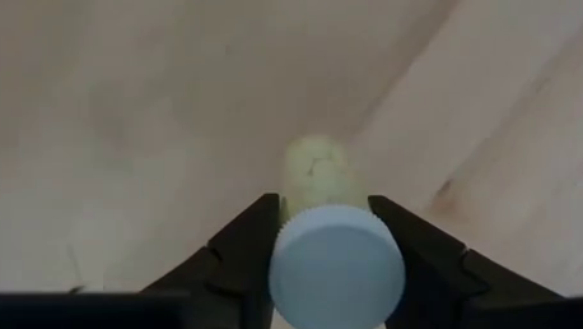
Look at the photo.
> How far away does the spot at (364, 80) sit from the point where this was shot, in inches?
about 6.3 inches
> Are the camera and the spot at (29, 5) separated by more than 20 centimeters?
no
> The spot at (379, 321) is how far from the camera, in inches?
about 3.2 inches
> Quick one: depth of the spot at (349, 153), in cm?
about 17.1 centimeters
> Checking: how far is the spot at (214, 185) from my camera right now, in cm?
about 16.3 centimeters
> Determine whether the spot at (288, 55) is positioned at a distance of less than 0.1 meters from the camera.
no
